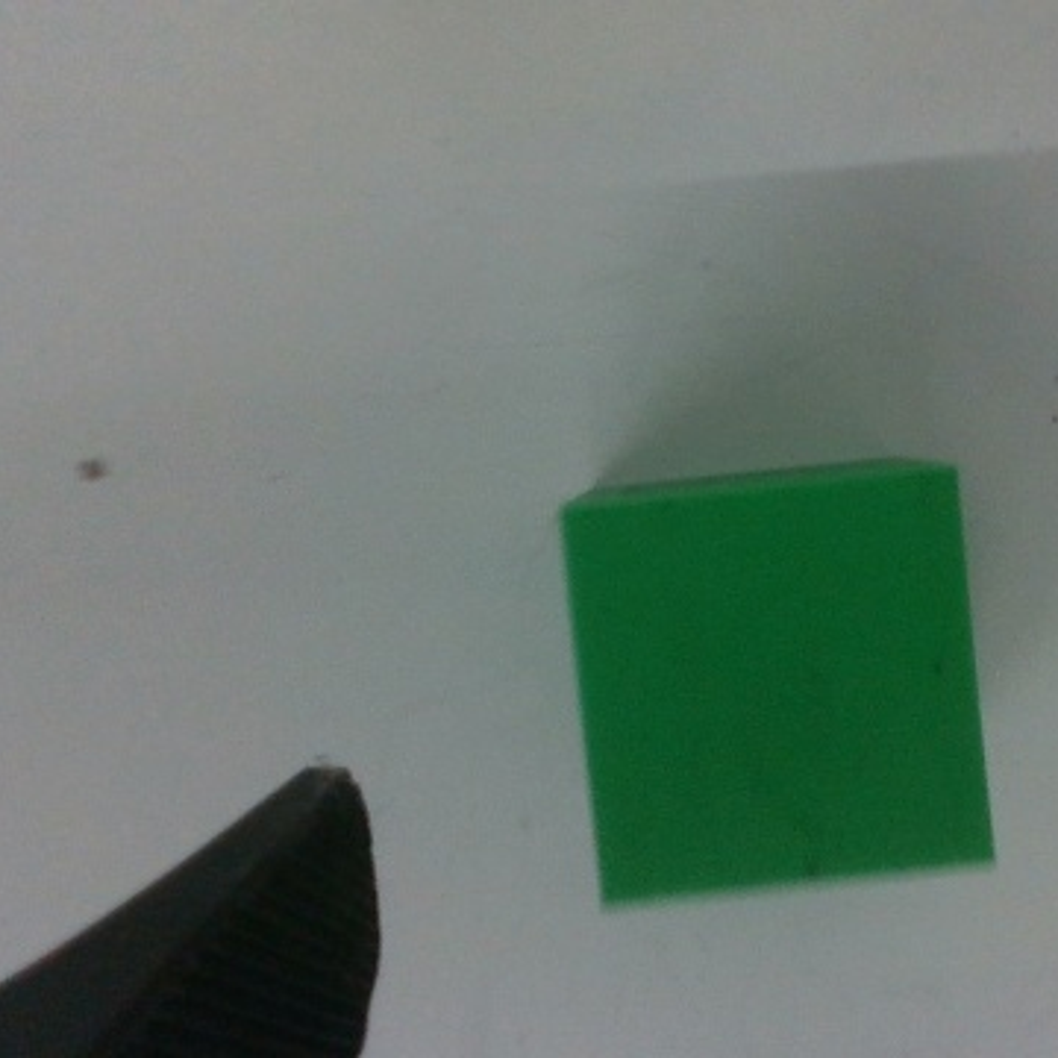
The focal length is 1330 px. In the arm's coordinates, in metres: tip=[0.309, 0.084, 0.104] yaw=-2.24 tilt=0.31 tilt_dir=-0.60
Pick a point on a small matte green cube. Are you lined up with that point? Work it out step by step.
Small matte green cube: pixel (768, 586)
Going straight down, the gripper lands at: (762, 765)
Offset right in the picture ≈ 0.000 m
Offset up in the picture ≈ 0.022 m
Picture right, in the arm's axes = (cos(yaw), sin(yaw)) = (cos(-2.24), sin(-2.24)) = (-0.620, -0.784)
Picture up, in the arm's axes = (-sin(yaw), cos(yaw)) = (0.784, -0.620)
Move = offset right × picture right + offset up × picture up = 0.000 × (-0.620, -0.784) + 0.022 × (0.784, -0.620) = (0.017, -0.014) m
Goal = tip + move = (0.309, 0.084) + (0.017, -0.014) = (0.326, 0.070) m
Distance to move = √(0.017² + (-0.014)²) = 0.022 m
Lined up (within 0.02 m)? 0.022 ≥ 0.02, so no
